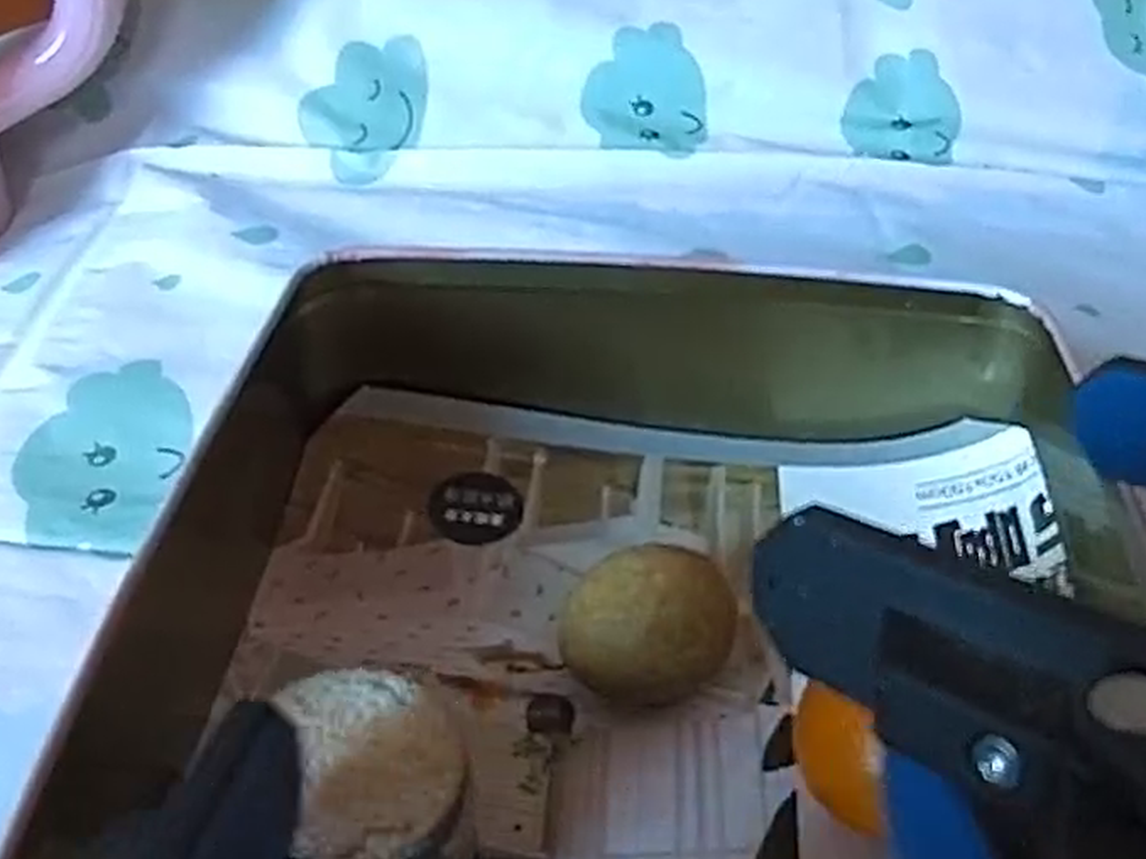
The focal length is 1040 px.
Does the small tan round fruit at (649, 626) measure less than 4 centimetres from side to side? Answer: Yes.
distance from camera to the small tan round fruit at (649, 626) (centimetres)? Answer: 16.1 centimetres.
